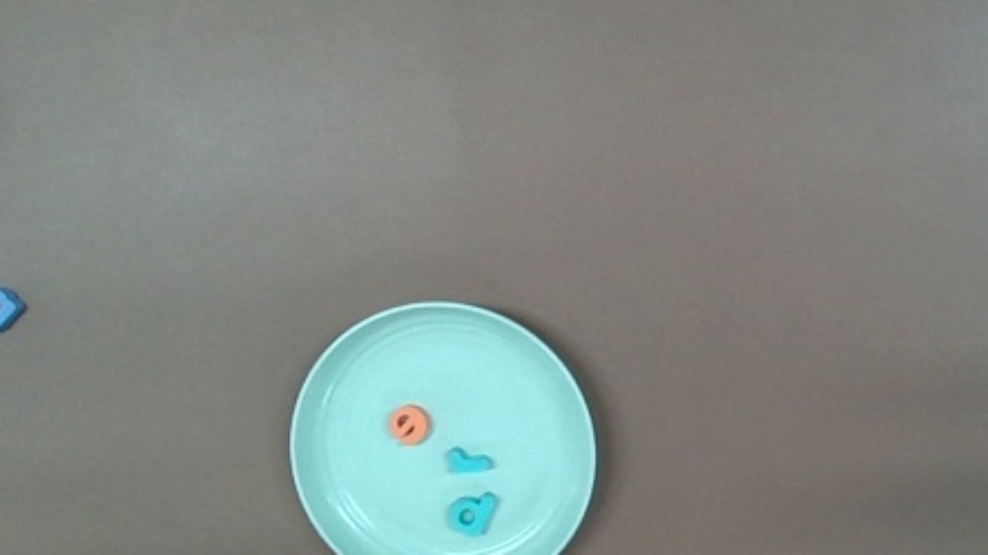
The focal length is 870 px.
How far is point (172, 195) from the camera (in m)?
0.561
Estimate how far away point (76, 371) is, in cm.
58.2
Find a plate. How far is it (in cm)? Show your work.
Location: (456, 511)
Opposite edges: (291, 451), (594, 451)
Size in pixels = 594 - 291 = 303 px
Physical size ≈ 19.8 cm
Distance = focal length · physical size / size in pixels = 870 · 19.8 / 303 = 56.9 cm
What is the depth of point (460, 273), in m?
0.562
